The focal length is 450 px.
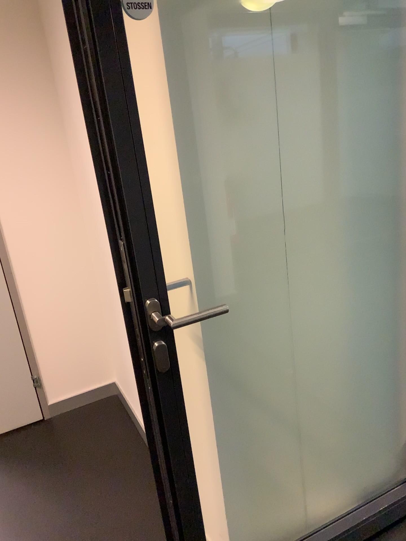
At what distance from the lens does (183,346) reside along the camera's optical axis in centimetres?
117

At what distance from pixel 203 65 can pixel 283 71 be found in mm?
218

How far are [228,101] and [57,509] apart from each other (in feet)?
5.69

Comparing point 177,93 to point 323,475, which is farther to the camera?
point 323,475

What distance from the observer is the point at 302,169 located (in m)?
1.19

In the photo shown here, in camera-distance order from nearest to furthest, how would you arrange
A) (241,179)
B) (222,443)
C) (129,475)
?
(241,179), (222,443), (129,475)

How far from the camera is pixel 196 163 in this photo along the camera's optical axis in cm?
105

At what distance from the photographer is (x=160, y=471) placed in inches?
43.4

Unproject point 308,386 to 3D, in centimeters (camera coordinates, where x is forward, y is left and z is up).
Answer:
(137, -33, -37)

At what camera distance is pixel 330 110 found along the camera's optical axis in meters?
1.18

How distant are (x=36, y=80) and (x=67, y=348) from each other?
1.38 meters

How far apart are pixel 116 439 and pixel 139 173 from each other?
1734mm

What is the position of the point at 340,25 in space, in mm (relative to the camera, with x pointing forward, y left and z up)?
(1134, -349, 603)

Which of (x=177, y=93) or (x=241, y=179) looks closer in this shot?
(x=177, y=93)

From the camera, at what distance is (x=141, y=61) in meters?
1.06

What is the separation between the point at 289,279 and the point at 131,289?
1.64 ft

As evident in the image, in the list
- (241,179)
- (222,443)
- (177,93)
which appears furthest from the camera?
(222,443)

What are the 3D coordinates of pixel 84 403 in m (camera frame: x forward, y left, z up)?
(2.56, 0.67, -0.79)

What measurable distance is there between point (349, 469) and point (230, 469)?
0.49 metres

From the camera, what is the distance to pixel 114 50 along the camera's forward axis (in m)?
0.81

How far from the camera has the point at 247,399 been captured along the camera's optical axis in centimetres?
127

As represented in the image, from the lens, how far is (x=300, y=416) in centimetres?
138

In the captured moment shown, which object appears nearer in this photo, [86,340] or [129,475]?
[129,475]
